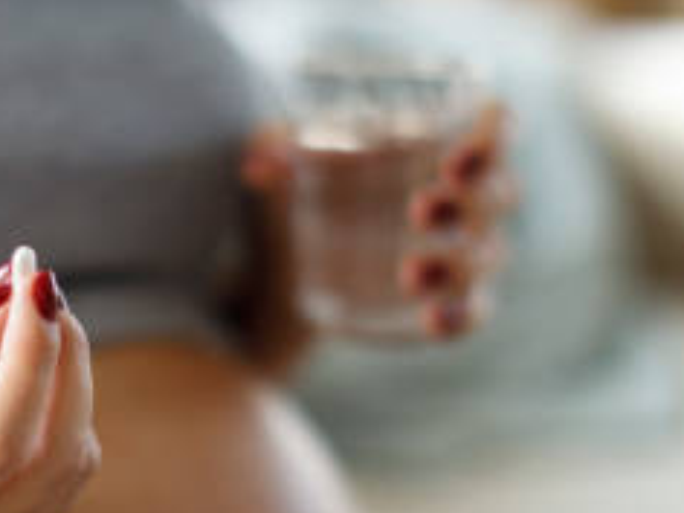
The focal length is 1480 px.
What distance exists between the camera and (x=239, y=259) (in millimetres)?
1045

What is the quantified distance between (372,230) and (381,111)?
0.23 feet

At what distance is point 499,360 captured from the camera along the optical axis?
1631 mm

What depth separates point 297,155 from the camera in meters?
0.80

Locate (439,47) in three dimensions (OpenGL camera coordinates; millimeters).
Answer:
(110, 242, -1755)

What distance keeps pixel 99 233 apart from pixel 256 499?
16 cm

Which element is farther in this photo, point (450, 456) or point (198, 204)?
point (450, 456)

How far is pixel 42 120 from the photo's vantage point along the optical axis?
741 millimetres

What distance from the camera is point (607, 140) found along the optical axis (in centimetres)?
187

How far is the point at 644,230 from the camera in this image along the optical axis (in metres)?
1.92

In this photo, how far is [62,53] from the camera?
770mm

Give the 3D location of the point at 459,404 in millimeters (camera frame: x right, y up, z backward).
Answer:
(123, -158, -1598)

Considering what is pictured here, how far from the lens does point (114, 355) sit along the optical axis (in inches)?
30.2

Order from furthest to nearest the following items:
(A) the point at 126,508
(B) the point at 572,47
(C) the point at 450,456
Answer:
(B) the point at 572,47
(C) the point at 450,456
(A) the point at 126,508

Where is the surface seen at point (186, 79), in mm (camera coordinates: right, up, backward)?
(-88, 101, -840)

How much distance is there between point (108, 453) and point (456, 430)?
0.89 m

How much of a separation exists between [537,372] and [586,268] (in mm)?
134

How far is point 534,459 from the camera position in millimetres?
1550

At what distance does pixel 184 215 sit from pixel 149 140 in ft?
0.18

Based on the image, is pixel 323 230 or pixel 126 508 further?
pixel 323 230

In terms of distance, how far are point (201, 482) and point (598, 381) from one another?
0.99 metres

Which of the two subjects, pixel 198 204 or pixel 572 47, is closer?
pixel 198 204

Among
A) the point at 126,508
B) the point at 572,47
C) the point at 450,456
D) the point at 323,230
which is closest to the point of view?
the point at 126,508
